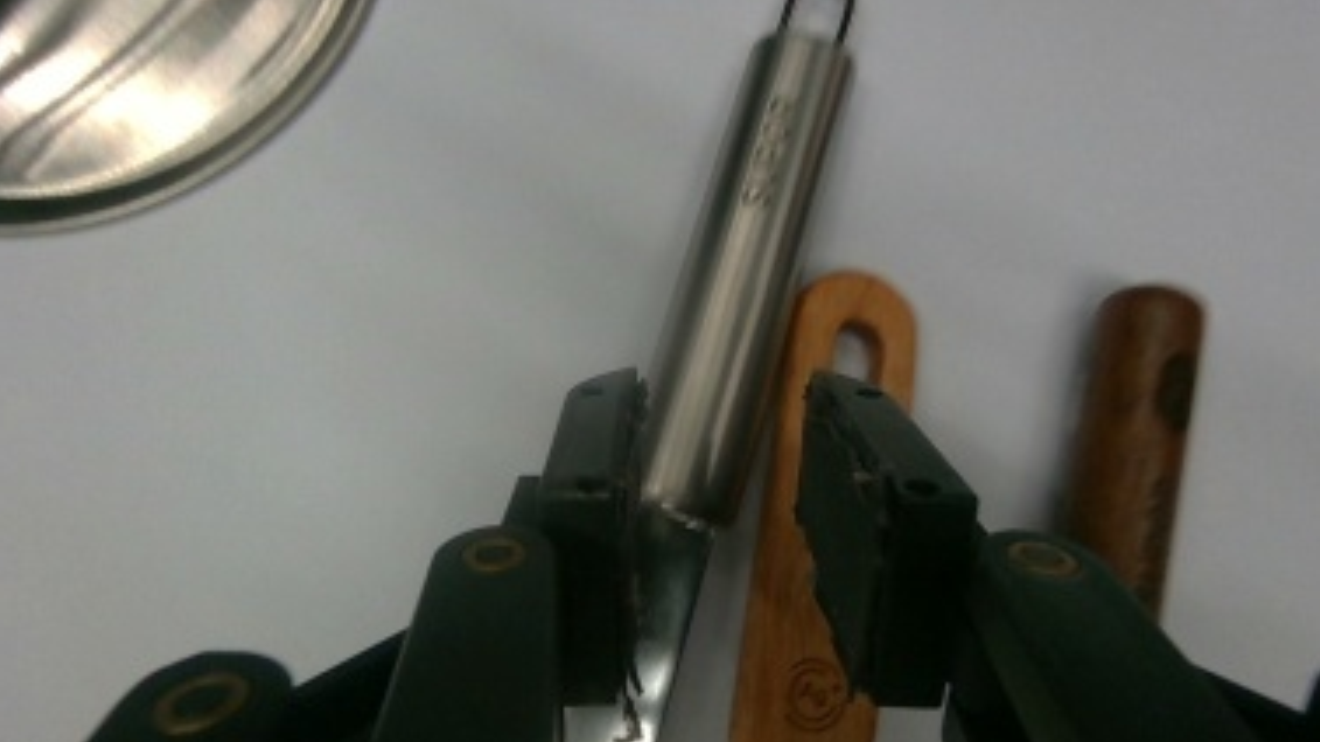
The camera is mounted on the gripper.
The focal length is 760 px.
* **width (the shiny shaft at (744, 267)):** 2.1 cm
